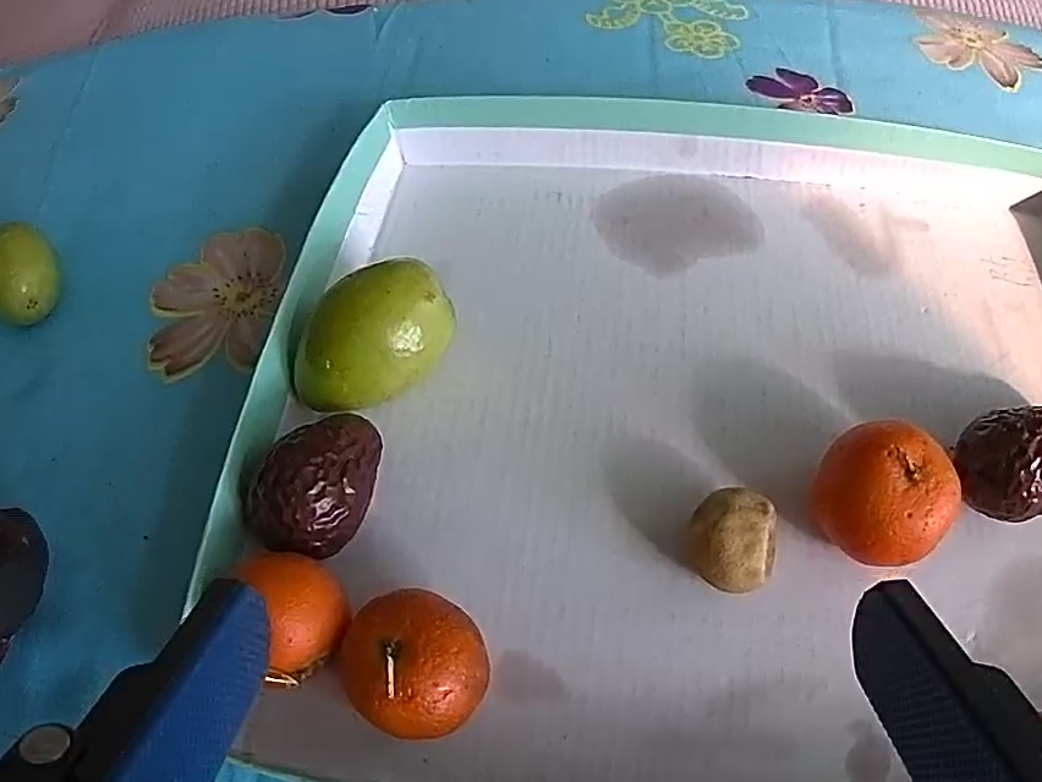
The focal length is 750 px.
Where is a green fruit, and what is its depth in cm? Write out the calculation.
Position in the image: (379, 329)
Edge pixels: (293, 374), (448, 297)
Apparent span = sqrt((448 - 293)**2 + (374 - 297)**2) = 173 px
Physical span ~ 5.1 cm
Distance from the camera = focal length * physical span / apparent span = 750 * 5.1 / 173 = 22.1 cm
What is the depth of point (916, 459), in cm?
17.4
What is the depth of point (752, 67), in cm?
32.2
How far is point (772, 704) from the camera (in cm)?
17.5
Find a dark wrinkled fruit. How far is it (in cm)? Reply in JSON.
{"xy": [1019, 457], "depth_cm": 17.5}
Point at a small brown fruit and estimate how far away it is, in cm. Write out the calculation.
Position in the image: (733, 529)
Edge pixels: (731, 487), (731, 592)
Apparent span = 592 - 487 = 105 px
Physical span ~ 2.7 cm
Distance from the camera = focal length * physical span / apparent span = 750 * 2.7 / 105 = 19.3 cm
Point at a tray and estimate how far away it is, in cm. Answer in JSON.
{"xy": [685, 296], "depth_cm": 24.7}
